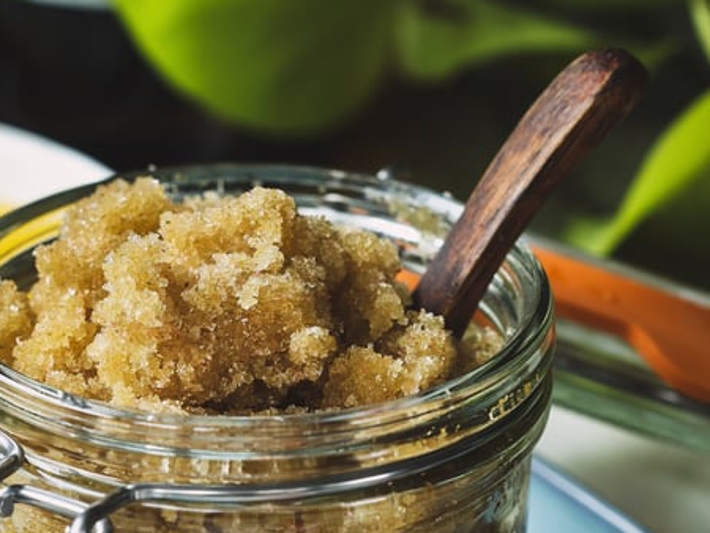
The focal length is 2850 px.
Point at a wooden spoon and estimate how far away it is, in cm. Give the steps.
Position in the image: (527, 175)
Opposite edges: (429, 308), (622, 49)
Apparent span = √((622 − 429)² + (308 − 49)²) = 323 px
Physical span ≈ 5.2 cm
Depth = focal length × physical span ÷ apparent span = 2850 × 5.2 ÷ 323 = 45.9 cm
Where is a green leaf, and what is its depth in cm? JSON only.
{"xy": [273, 19], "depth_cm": 69.2}
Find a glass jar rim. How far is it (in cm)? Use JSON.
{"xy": [242, 428], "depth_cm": 42.3}
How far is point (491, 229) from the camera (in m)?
0.465
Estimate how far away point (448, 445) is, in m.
0.439
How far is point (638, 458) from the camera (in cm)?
57.8
